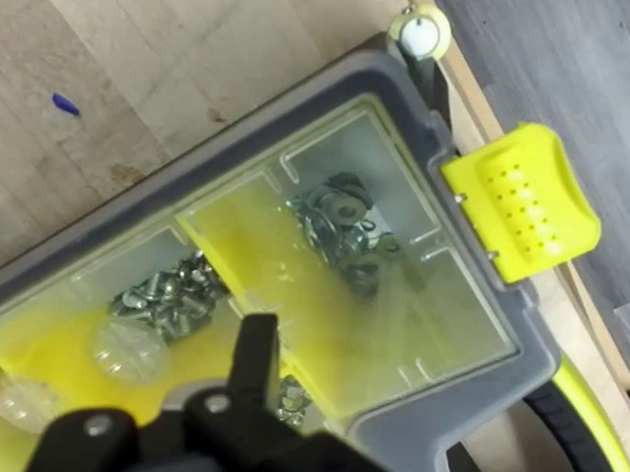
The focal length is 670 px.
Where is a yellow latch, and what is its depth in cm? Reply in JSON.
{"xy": [524, 205], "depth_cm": 21.2}
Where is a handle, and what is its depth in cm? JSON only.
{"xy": [574, 425], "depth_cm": 30.1}
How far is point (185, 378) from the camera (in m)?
0.270
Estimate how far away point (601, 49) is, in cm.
118.8
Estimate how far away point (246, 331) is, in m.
0.143
